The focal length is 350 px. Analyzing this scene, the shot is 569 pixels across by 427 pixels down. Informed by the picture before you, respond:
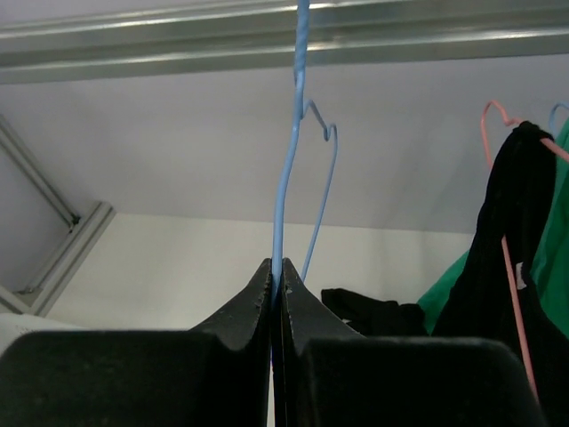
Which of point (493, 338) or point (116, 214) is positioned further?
point (116, 214)

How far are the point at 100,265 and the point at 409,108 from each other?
683 mm

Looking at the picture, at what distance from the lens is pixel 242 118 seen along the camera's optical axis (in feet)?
1.934

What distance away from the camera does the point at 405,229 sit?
0.713m

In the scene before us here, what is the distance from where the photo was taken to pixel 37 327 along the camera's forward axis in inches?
21.17

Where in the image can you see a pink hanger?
[485,124]

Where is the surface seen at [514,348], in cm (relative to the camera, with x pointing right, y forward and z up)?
(18.3, 27.4, -10.5)

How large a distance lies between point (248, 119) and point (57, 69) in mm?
384

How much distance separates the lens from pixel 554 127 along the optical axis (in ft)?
1.645

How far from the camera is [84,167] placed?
0.758m

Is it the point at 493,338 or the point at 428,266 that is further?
the point at 428,266

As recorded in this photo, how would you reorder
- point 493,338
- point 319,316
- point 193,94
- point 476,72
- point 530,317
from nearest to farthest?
point 319,316
point 530,317
point 493,338
point 476,72
point 193,94

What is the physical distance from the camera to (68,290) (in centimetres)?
71.2

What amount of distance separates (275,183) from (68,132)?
426 mm

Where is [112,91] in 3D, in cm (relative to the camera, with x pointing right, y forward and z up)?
(-29.6, 59.5, 21.6)

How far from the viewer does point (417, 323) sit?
0.483 meters

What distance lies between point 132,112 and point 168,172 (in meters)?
0.139

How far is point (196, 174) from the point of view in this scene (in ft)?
2.324
